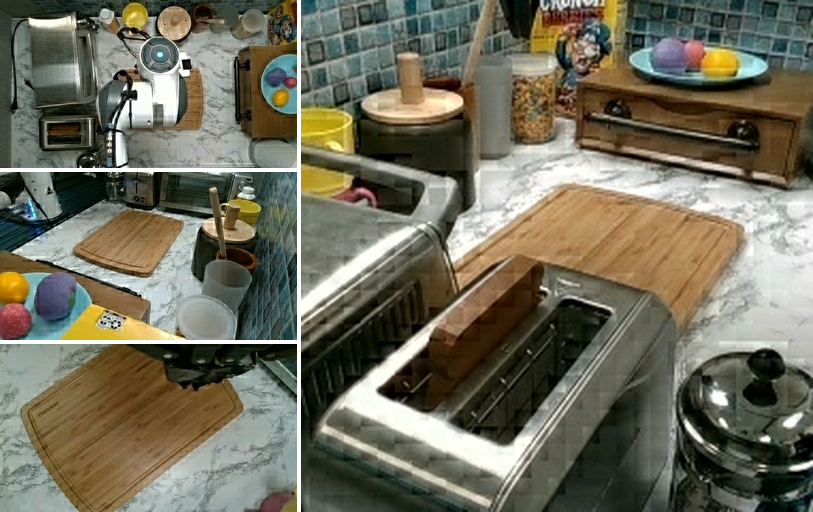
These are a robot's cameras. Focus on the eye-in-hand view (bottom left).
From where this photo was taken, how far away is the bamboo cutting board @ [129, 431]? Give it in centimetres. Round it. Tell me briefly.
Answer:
The bamboo cutting board @ [129, 431] lies at roughly 46 centimetres from the camera.
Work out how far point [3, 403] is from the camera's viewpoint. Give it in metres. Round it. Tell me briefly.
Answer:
In this image, the depth of point [3, 403] is roughly 0.48 metres.
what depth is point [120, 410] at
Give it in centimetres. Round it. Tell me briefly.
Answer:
The range from the camera to point [120, 410] is 46 centimetres.
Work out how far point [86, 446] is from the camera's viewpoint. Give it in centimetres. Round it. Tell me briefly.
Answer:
From where the picture was taken, point [86, 446] is about 45 centimetres away.
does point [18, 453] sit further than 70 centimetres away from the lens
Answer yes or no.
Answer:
no
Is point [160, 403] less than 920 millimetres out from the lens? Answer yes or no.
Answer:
yes
